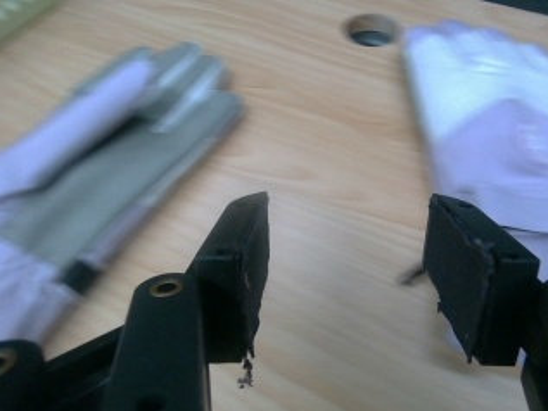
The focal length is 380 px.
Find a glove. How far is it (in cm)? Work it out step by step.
Location: (47, 209)
Opposite edges: (10, 147), (119, 245)
Span in the image = sqrt((119 - 10)**2 + (245 - 147)**2) = 147 px
Actual span ~ 8.2 cm
Distance = focal length * actual span / span in the image = 380 * 8.2 / 147 = 21.2 cm
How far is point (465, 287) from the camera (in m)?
0.080
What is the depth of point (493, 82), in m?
0.229
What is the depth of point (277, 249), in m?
0.218
